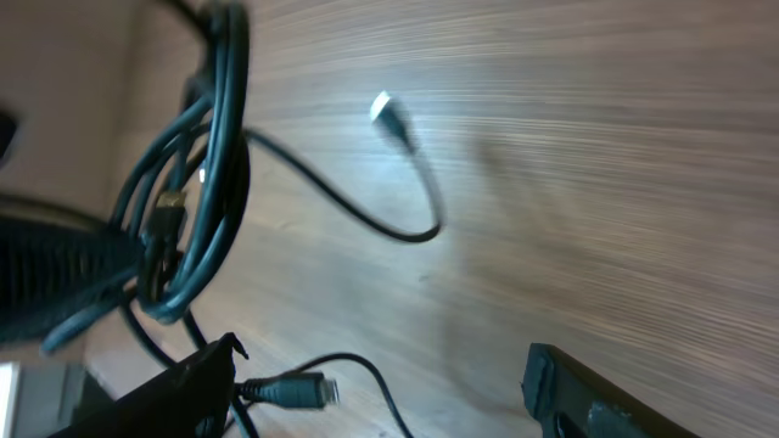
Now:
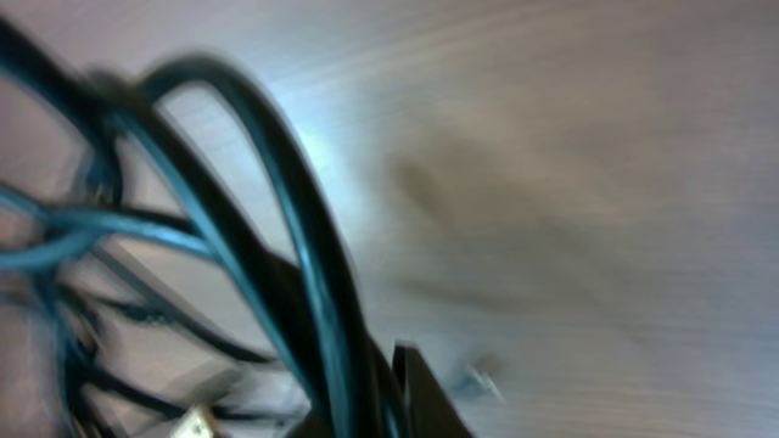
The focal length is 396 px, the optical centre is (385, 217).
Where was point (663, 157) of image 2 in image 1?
[676, 298]
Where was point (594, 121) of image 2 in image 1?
[624, 241]
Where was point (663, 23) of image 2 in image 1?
[718, 179]
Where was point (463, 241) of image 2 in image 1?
[476, 299]
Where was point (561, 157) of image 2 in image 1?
[584, 262]
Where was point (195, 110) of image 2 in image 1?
[310, 111]
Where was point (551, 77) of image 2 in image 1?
[600, 189]
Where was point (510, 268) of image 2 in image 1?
[507, 339]
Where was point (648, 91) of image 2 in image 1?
[682, 234]
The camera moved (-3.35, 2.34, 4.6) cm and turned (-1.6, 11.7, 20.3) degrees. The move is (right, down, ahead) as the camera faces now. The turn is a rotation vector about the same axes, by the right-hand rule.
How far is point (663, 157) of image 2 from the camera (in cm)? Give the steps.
In image 1: (676, 298)
Lens distortion: small
Corrected for the turn = (676, 298) rotated by (1.6, -11.7, -20.3) degrees = (574, 198)
Shift in x = 574 − 663 = -89 px
Pixels from centre = 574 − 385 = 189 px
Depth = (focal length × move right − pixels from centre × move ahead) / shift = (396 × (-3.35) − 189 × 4.6) / (-89) = (-1326.6 − 869.4) / (-89) = -2196 / (-89) = 24.7 cm
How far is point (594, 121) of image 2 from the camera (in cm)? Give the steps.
In image 1: (624, 241)
Lens distortion: small
Corrected for the turn = (624, 241) rotated by (1.6, -11.7, -20.3) degrees = (519, 165)
Shift in x = 519 − 594 = -75 px
Pixels from centre = 519 − 385 = 134 px
Depth = (focal length × move right − pixels from centre × move ahead) / shift = (396 × (-3.35) − 134 × 4.6) / (-75) = (-1326.6 − 616.4) / (-75) = -1943 / (-75) = 25.9 cm
